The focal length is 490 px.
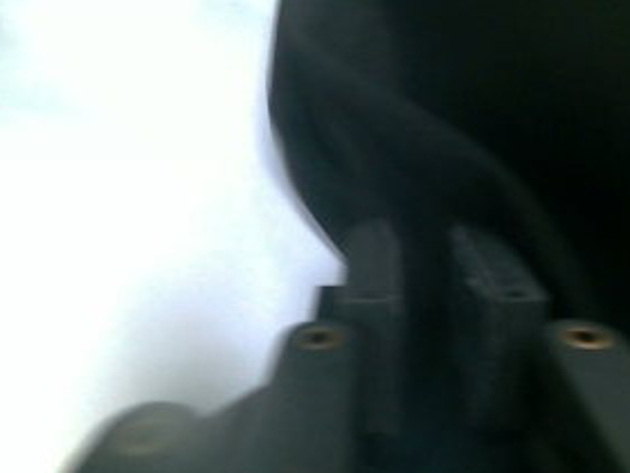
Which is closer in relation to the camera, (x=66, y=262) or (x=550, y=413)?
(x=550, y=413)

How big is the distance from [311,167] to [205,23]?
66mm

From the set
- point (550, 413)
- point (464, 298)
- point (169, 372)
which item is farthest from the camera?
point (169, 372)

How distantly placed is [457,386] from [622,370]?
0.03m

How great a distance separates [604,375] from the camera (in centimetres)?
5.9

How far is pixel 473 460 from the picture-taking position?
8.0 centimetres

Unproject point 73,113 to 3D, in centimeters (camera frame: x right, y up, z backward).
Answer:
(-6.7, 3.4, -14.5)

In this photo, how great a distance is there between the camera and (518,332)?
7.3cm

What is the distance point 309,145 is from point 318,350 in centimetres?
7.9

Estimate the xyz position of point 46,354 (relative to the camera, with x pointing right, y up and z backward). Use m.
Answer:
(-0.057, -0.026, -0.113)

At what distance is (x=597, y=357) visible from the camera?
0.06 metres

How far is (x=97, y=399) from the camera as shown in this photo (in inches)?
4.23

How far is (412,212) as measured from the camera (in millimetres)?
115

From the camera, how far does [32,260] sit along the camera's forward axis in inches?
4.90

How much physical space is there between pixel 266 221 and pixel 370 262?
4.3 cm

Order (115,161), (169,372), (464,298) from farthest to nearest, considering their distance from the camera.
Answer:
1. (115,161)
2. (169,372)
3. (464,298)

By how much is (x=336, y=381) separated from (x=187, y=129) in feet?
0.33

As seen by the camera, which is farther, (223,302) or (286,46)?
(286,46)

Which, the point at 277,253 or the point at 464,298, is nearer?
the point at 464,298

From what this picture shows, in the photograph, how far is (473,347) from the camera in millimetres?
80

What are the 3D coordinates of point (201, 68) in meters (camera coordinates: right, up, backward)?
(-0.034, 0.050, -0.152)

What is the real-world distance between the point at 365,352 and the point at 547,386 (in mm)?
27

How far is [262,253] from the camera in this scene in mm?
122
